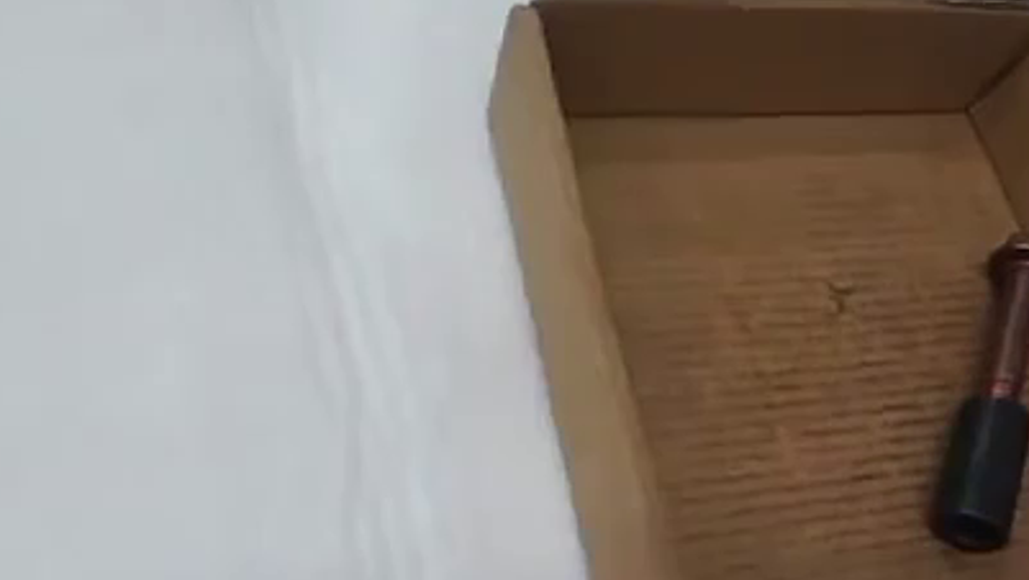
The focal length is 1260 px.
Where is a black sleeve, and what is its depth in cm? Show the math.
Position in the image: (989, 414)
Opposite edges: (964, 551), (998, 398)
Span in pixels = √((998 − 964)² + (551 − 398)²) = 157 px
True span ≈ 3.7 cm
Distance = focal length × true span / span in pixels = 1260 × 3.7 / 157 = 29.7 cm
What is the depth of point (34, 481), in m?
0.238
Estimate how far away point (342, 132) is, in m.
0.292
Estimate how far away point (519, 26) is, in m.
0.273
